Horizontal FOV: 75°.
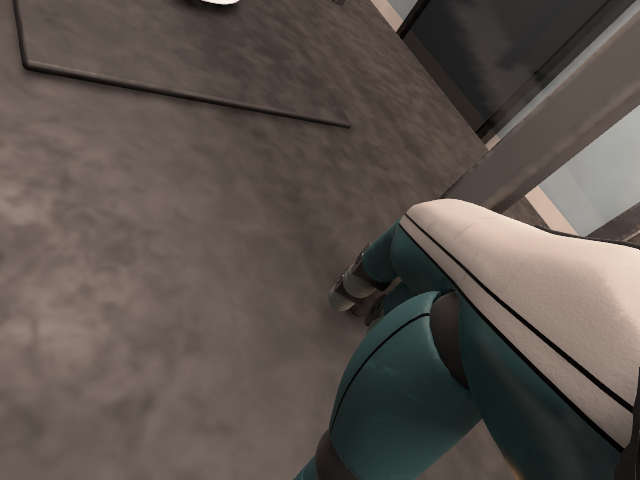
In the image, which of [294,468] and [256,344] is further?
[256,344]

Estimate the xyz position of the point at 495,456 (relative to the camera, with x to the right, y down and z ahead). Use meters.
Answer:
(0.235, 0.290, 0.558)

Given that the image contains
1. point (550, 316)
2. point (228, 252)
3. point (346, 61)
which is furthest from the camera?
point (346, 61)

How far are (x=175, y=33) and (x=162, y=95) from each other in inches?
6.83

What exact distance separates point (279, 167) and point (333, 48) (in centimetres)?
61.2

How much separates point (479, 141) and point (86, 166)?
1.155 metres

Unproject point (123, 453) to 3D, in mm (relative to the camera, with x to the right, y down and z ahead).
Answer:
(-163, 177, 346)

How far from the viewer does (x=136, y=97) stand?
61.2 centimetres

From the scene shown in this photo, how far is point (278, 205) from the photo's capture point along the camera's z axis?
0.633m

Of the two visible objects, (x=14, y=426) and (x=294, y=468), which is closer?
(x=14, y=426)

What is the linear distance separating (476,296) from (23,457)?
1.232 ft

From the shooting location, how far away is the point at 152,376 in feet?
1.291

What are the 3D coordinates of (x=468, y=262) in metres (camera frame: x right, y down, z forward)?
(0.031, 0.005, 0.088)

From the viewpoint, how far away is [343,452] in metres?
0.098

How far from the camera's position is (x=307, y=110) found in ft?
2.706

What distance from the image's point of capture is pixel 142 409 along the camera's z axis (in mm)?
373

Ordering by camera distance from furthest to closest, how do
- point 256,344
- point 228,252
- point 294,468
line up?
point 228,252 → point 256,344 → point 294,468

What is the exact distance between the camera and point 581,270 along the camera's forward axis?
6.5 centimetres

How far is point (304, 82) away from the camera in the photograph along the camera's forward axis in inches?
35.09

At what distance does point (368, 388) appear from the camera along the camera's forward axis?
9.1cm

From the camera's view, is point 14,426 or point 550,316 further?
point 14,426

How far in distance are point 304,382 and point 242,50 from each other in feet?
2.175

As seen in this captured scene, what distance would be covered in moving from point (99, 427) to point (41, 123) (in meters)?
0.363
